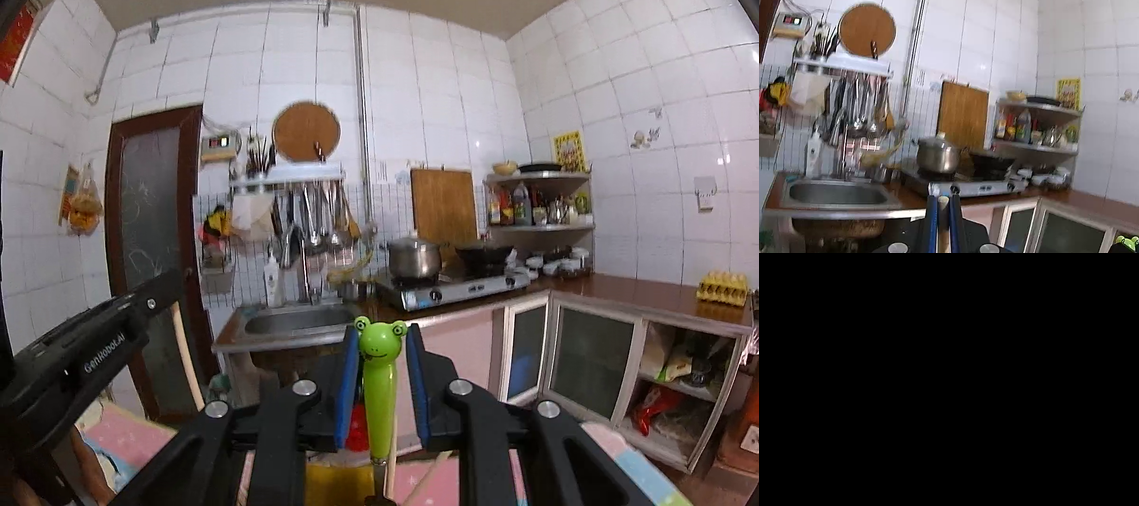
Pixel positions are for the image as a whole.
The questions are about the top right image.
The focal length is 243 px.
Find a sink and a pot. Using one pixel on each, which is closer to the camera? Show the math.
Sink: at (836, 194), depth ≈ 102.8 cm
Pot: at (938, 156), depth ≈ 125.7 cm
Depths: 102.8 < 125.7
Answer: sink
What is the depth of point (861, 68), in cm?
129.4
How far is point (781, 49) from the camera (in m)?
1.081
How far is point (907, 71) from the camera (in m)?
1.513
